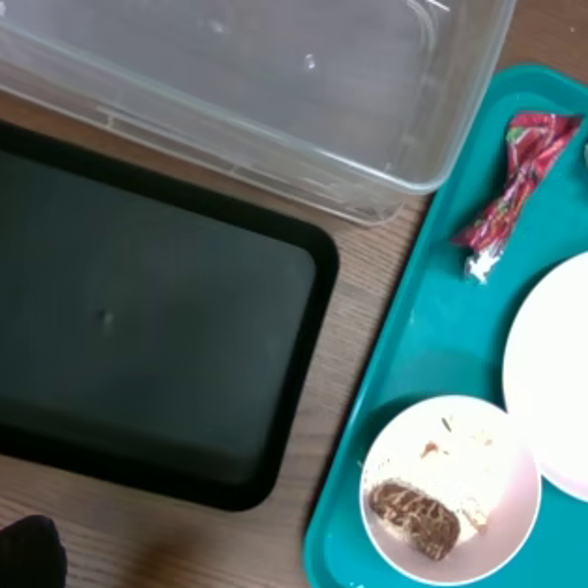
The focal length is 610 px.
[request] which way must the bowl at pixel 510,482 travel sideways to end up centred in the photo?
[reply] Left.
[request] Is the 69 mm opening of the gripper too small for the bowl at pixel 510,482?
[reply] Yes.
